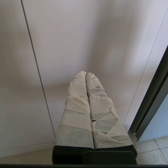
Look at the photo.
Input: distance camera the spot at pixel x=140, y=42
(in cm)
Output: About 58.7 centimeters
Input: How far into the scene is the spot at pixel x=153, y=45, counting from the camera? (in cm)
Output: About 61.6 centimeters
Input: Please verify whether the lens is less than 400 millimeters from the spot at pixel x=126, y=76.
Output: No
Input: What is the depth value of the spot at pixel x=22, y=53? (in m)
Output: About 0.484 meters
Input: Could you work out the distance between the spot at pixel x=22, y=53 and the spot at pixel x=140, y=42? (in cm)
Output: About 42.0 centimeters
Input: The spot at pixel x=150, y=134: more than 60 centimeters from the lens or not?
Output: Yes
